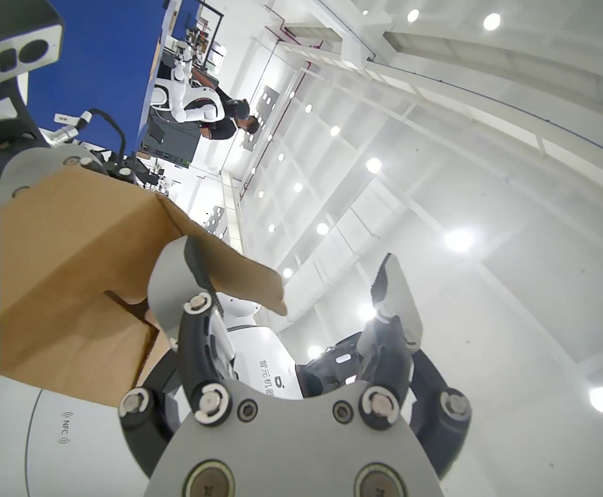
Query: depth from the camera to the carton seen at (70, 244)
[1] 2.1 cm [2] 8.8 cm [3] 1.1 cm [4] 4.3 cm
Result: 2
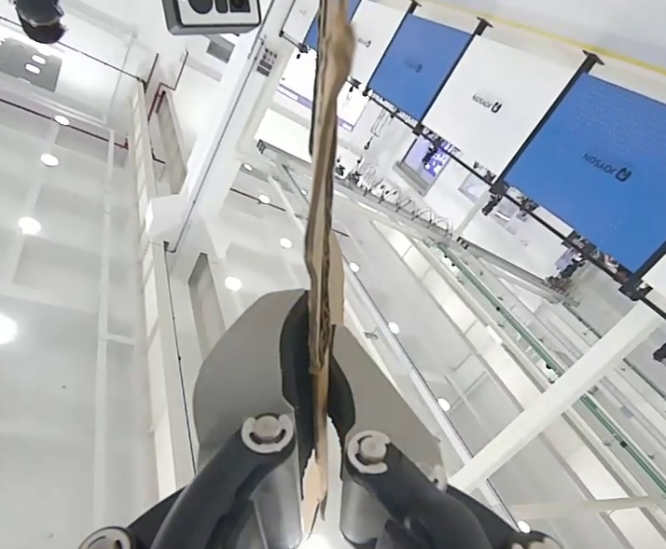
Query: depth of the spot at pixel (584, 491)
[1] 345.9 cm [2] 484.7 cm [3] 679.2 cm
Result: 2
